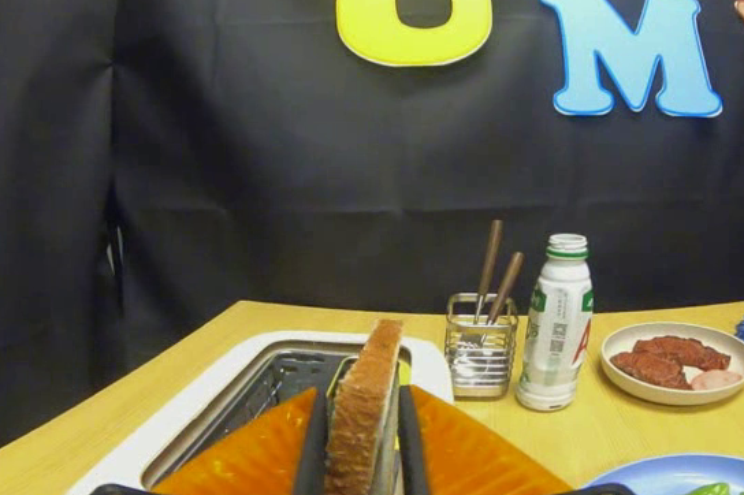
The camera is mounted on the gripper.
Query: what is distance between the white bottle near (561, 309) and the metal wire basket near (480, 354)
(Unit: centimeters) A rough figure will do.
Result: Around 12 cm.
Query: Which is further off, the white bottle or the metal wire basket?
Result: That would be the metal wire basket.
